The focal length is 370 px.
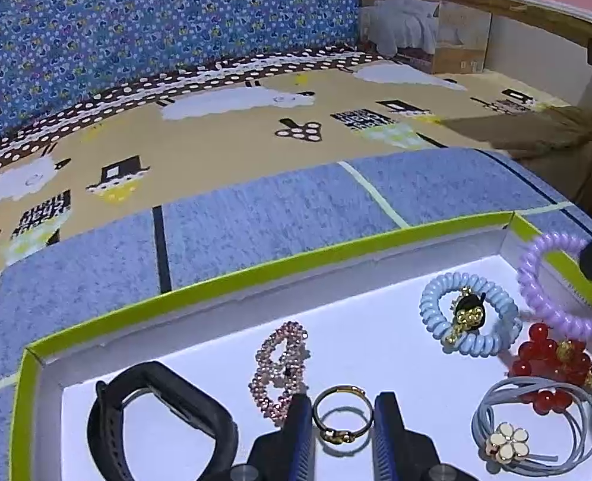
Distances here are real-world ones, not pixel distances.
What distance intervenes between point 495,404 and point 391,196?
171mm

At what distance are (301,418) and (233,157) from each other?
46.6 cm

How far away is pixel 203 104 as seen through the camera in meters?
0.798

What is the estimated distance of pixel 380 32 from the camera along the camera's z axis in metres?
1.155

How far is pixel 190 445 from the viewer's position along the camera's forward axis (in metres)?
0.126

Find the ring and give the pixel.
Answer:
[344,421]

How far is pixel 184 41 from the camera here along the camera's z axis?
3.460 ft

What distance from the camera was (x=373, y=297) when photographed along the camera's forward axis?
0.603 ft

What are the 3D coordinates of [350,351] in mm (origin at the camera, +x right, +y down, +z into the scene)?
(24, 50, 159)

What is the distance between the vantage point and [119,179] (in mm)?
506

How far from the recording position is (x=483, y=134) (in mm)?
577

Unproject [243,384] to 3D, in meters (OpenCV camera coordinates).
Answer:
(-0.024, 0.061, 0.148)

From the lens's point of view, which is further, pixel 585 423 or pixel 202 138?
pixel 202 138

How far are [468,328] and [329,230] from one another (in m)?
0.110

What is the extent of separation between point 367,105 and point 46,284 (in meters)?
0.657

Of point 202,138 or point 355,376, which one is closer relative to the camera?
point 355,376

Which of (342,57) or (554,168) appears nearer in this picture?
(554,168)

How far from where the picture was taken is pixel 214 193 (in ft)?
0.923
